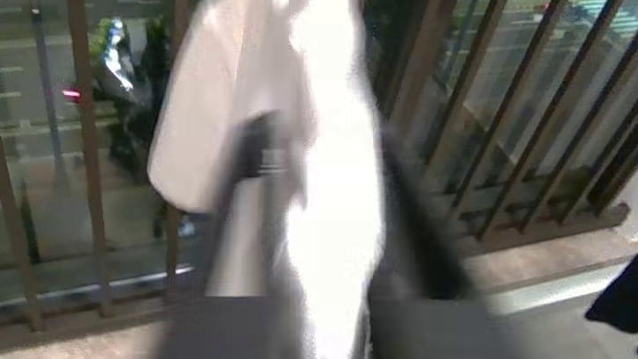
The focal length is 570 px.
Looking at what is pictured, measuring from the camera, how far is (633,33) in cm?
119.7

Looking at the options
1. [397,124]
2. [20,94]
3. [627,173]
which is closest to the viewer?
[20,94]

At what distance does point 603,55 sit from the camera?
1.21 m

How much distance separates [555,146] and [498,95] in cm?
30.9

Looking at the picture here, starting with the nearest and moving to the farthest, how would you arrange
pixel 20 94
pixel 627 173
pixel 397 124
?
pixel 20 94 → pixel 397 124 → pixel 627 173

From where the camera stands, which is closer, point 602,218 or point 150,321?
point 150,321

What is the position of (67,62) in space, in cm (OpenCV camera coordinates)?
(-34.7, -16.1, 74.4)

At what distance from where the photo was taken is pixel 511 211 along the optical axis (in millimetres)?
1451

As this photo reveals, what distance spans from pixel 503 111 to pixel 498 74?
0.09 meters

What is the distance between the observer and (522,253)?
1.47 metres

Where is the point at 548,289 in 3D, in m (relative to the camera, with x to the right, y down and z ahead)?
(0.581, 0.279, 1.540)

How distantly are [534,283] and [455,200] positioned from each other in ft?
1.14

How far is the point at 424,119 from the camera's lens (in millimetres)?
1111

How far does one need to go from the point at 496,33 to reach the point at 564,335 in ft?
3.25

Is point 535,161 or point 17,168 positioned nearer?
point 17,168

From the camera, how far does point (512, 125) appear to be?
123.4 centimetres

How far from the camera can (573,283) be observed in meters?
1.58

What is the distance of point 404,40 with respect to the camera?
0.95m

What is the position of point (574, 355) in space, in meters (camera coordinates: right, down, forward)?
(0.673, 0.467, 1.609)

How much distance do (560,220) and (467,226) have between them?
28.4cm

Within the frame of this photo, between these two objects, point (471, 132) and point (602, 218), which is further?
point (602, 218)

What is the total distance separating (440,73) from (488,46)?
9.5 centimetres

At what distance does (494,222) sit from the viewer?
140.0 centimetres
